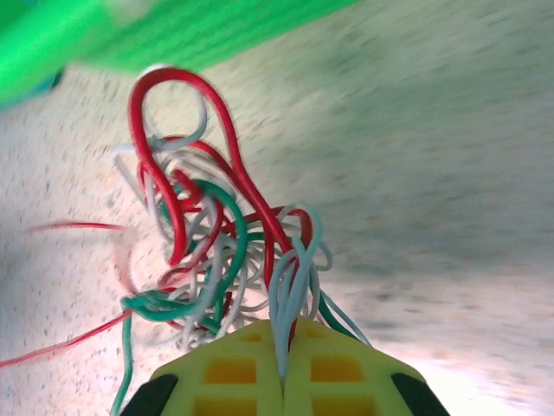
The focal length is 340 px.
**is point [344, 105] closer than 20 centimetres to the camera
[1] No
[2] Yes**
2

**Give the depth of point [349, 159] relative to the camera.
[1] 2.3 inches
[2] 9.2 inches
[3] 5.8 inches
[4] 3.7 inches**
3

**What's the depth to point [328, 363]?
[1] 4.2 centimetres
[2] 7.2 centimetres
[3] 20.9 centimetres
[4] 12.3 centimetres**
2

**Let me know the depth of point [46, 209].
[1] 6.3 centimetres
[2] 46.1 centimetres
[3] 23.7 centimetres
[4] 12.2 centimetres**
3

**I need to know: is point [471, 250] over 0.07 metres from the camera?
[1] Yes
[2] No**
1

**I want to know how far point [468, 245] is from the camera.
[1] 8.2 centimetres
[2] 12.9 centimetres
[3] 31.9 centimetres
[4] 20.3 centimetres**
2

